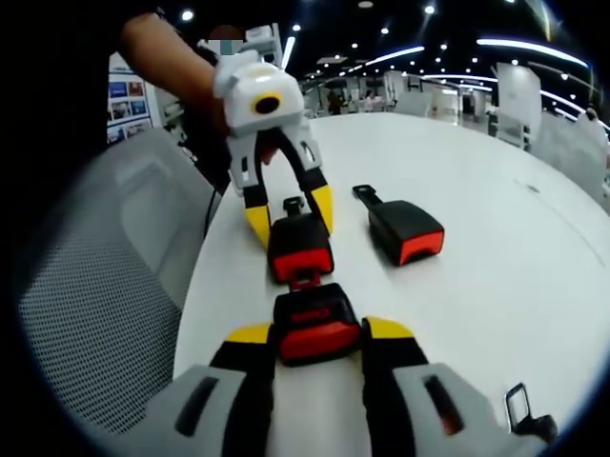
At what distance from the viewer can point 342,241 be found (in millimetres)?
197

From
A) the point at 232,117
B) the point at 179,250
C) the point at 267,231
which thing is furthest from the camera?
the point at 179,250

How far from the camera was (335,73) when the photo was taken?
4552 mm

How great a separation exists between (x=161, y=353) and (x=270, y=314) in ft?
0.378

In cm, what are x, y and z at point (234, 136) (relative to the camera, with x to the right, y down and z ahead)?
(-7.3, -9.3, 16.7)

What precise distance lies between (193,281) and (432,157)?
19.50 inches

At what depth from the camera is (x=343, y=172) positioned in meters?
0.344

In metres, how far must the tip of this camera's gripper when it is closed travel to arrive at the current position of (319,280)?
0.035

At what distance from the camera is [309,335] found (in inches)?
3.86

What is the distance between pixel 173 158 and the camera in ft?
0.885

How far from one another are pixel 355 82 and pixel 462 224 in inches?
250.31

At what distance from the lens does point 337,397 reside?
87mm

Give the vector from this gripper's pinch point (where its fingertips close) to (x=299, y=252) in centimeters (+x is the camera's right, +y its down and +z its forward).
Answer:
(-1.3, -4.8, 2.2)

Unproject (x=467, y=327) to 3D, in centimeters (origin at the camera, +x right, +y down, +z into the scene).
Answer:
(11.1, 6.7, 9.9)

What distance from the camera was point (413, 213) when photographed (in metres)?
0.166

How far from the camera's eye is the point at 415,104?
1179 mm

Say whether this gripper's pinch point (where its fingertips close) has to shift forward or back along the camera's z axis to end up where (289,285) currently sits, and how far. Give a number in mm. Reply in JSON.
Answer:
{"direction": "forward", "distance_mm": 32}

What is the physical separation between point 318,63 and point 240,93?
20.942ft

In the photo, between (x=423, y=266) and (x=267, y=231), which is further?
(x=267, y=231)

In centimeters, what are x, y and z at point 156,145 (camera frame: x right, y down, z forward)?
(-25.0, -14.3, 23.1)

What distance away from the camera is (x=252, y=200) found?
0.619ft

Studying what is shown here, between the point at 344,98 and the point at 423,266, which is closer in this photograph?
the point at 423,266

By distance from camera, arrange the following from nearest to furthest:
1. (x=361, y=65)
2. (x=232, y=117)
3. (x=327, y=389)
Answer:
(x=327, y=389) < (x=232, y=117) < (x=361, y=65)

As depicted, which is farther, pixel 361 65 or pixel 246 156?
pixel 361 65

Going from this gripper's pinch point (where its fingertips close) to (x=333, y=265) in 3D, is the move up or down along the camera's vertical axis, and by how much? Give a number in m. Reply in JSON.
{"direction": "up", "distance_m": 0.037}

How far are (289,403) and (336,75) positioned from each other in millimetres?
6603

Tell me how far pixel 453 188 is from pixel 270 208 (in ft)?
0.936
